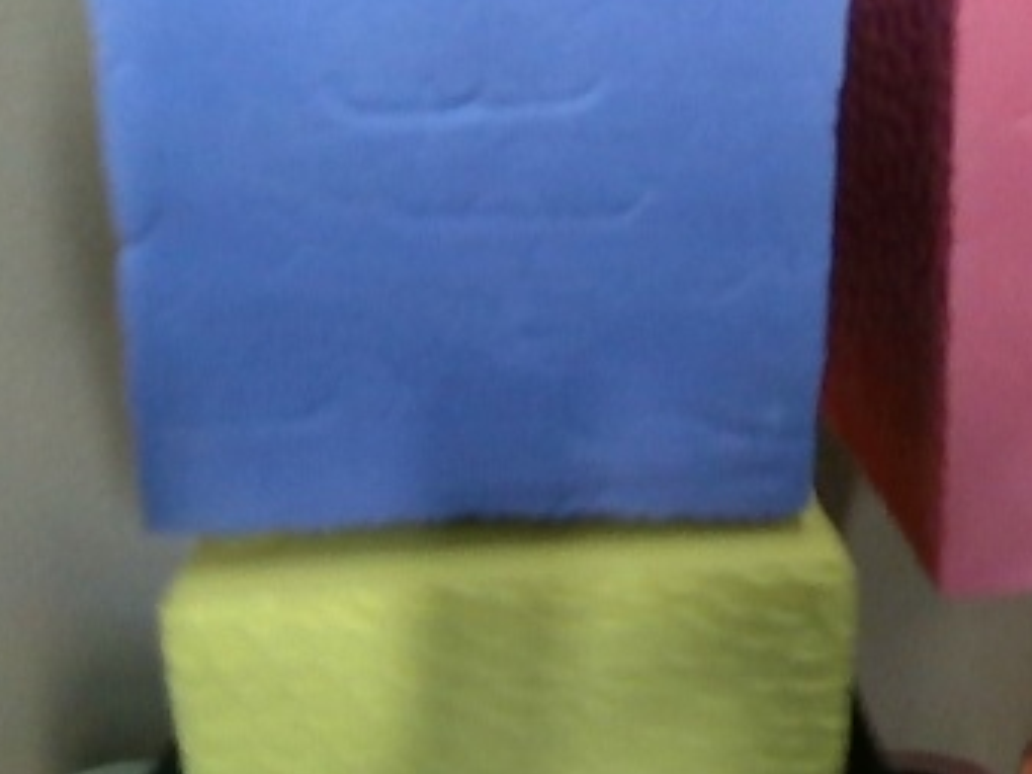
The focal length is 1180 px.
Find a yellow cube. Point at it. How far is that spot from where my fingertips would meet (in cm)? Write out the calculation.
Where the fingertips would meet: pixel (540, 672), depth ≈ 16.4 cm
Yellow cube: pixel (514, 723), depth ≈ 10.2 cm
Forward = object depth - fingertip depth = 10.2 - 16.4 = -6.2 cm
Right of the fingertips ≈ 0.2 cm
Down from the fingertips ≈ -1.8 cm
Straight-line distance = √(forward² + right² + down²) = √((-6.2)² + 0.2² + (-1.8)²) = 6.5 cm
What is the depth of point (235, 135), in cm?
9.0
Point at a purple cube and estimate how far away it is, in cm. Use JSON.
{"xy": [459, 150], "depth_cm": 9.2}
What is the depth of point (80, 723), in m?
0.168
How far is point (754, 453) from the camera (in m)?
0.100
